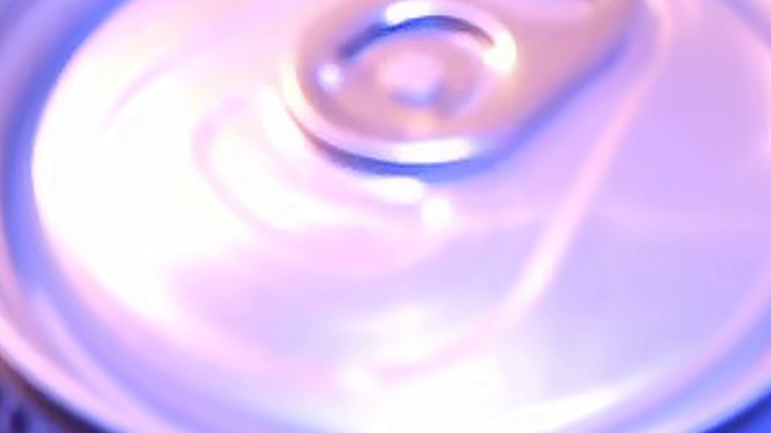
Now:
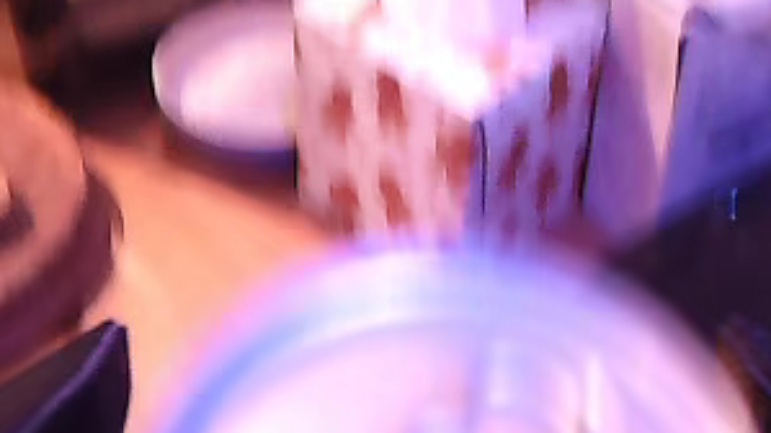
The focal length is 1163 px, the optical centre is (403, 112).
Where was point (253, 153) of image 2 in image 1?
hidden
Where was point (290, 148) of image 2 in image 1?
hidden
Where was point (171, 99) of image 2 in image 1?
hidden
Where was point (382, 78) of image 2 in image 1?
hidden
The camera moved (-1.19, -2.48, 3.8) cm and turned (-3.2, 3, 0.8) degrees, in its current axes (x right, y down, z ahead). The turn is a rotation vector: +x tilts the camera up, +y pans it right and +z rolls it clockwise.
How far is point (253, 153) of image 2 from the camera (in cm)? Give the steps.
Match in image 1: hidden, so can't triangulate
Estimated depth ≈ 62.1 cm
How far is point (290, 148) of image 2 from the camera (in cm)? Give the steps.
Match in image 1: hidden, so can't triangulate
Estimated depth ≈ 61.7 cm
